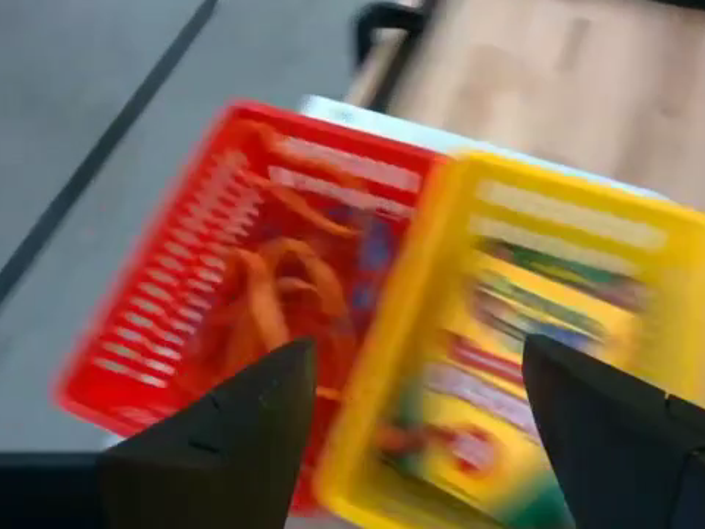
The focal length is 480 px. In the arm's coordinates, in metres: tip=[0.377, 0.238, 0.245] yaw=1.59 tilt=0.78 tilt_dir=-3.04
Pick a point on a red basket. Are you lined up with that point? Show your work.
Red basket: pixel (122, 390)
Going straight down, the gripper lands at: (425, 408)
Gap right in the picture ≈ -0.123 m
Gap up in the picture ≈ 0.007 m
Picture right, in the arm's axes = (cos(yaw), sin(yaw)) = (cos(1.59), sin(1.59)) = (-0.019, 1.000)
Picture up, in the arm's axes = (-sin(yaw), cos(yaw)) = (-1.000, -0.019)
Move = gap right × picture right + gap up × picture up = -0.123 × (-0.019, 1.000) + 0.007 × (-1.000, -0.019) = (-0.005, -0.123) m
Target = tip + move = (0.377, 0.238) + (-0.005, -0.123) = (0.372, 0.115) m
Length of the move = √((-0.005)² + (-0.123)²) = 0.123 m
Lined up (within 0.02 m)? 0.123 ≥ 0.02, so no
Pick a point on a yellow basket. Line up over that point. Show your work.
Yellow basket: pixel (495, 197)
Going straight down, the gripper lands at: (425, 408)
Gap right in the picture ≈ 0.036 m
Gap up in the picture ≈ 0.090 m
Picture right, in the arm's axes = (cos(yaw), sin(yaw)) = (cos(1.59), sin(1.59)) = (-0.019, 1.000)
Picture up, in the arm's axes = (-sin(yaw), cos(yaw)) = (-1.000, -0.019)
Move = gap right × picture right + gap up × picture up = 0.036 × (-0.019, 1.000) + 0.090 × (-1.000, -0.019) = (-0.091, 0.034) m
Target = tip + move = (0.377, 0.238) + (-0.091, 0.034) = (0.286, 0.272) m
Length of the move = √((-0.091)² + 0.034²) = 0.097 m
Already lined up (within 0.02 m)? 0.097 ≥ 0.02, so no
